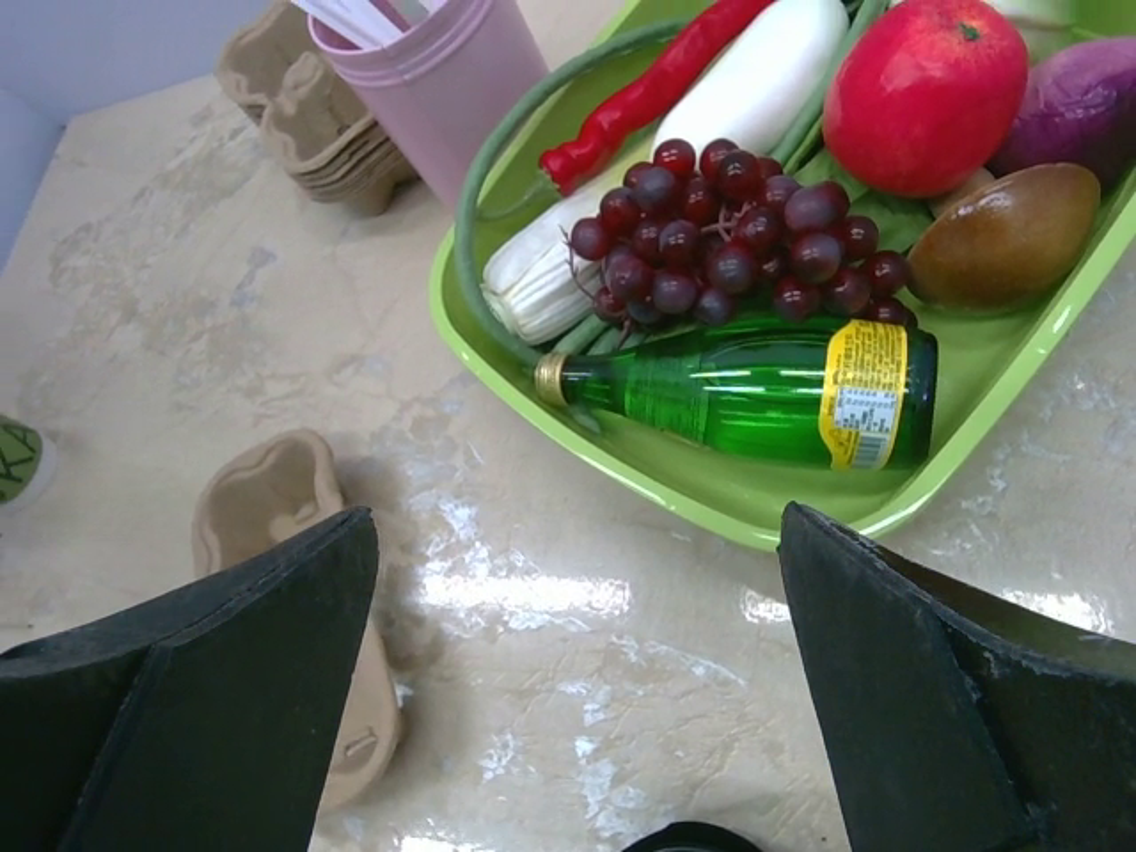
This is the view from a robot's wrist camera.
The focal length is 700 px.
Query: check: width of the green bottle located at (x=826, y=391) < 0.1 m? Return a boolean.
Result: True
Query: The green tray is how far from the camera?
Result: 0.346 m.
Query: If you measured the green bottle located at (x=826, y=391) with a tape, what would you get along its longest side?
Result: 0.184 m.
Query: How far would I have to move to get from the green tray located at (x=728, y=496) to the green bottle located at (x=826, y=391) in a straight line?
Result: 0.082 m.
